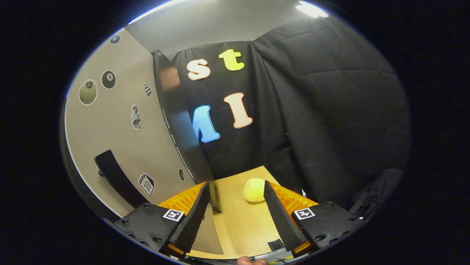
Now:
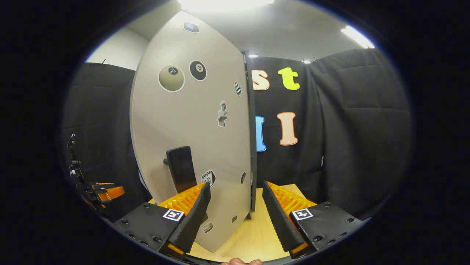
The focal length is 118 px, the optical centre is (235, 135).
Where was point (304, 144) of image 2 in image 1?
[262, 122]
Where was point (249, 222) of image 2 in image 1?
[222, 216]
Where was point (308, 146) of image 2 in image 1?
[267, 123]
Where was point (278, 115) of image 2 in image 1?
[225, 99]
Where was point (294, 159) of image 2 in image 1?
[255, 139]
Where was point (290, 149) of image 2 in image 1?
[247, 130]
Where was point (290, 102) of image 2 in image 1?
[236, 82]
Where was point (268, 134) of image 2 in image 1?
[218, 121]
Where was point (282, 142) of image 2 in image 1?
[235, 125]
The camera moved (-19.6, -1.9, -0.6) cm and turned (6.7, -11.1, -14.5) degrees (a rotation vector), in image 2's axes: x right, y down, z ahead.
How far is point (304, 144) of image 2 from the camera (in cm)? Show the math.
Same point in image 1: (262, 122)
Lens distortion: too large to triangulate
Depth by eye ≈ 90.0 cm
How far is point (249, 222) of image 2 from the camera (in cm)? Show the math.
Same point in image 1: (222, 216)
Lens distortion: too large to triangulate
Depth by eye ≈ 50.5 cm
